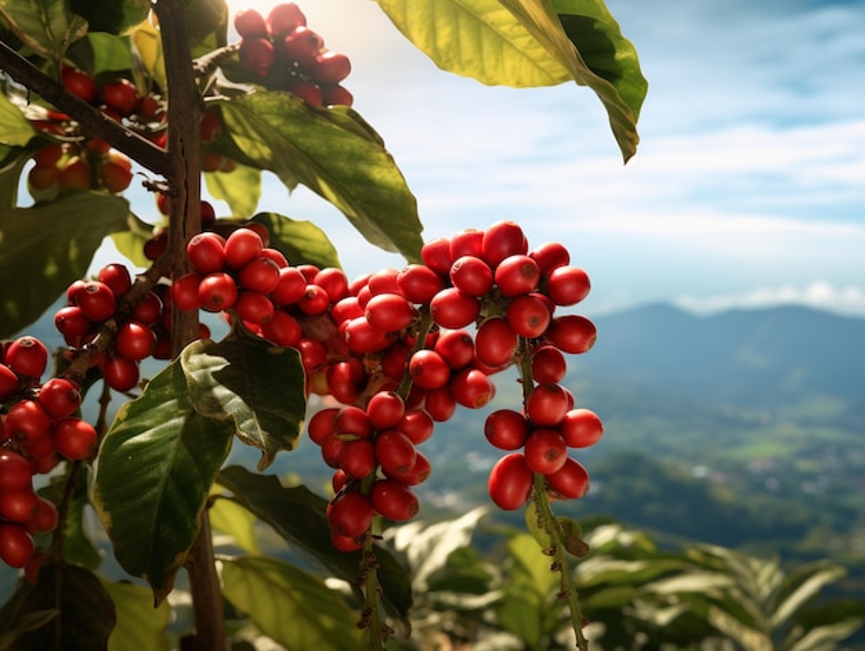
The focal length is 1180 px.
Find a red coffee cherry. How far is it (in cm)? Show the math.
Location: (510, 481)
Endpoints: (506, 510), (514, 452)
Size in pixels = √((514 - 506)² + (510 - 452)²) = 59 px
True size ≈ 1.5 cm
Depth = focal length · true size / size in pixels = 1180 · 1.5 / 59 = 30.0 cm
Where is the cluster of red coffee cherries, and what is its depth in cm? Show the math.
Location: (84, 148)
Endpoints: (31, 194), (137, 93)
Size in pixels = √((137 - 31)² + (194 - 93)²) = 146 px
True size ≈ 5.4 cm
Depth = focal length · true size / size in pixels = 1180 · 5.4 / 146 = 43.6 cm
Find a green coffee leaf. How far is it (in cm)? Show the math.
Location: (159, 478)
Endpoints: (156, 600), (176, 362)
Size in pixels = √((176 - 156)² + (600 - 362)²) = 239 px
True size ≈ 6.5 cm
Depth = focal length · true size / size in pixels = 1180 · 6.5 / 239 = 32.1 cm
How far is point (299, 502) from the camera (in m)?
0.41
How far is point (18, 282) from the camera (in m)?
0.41
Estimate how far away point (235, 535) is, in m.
0.55
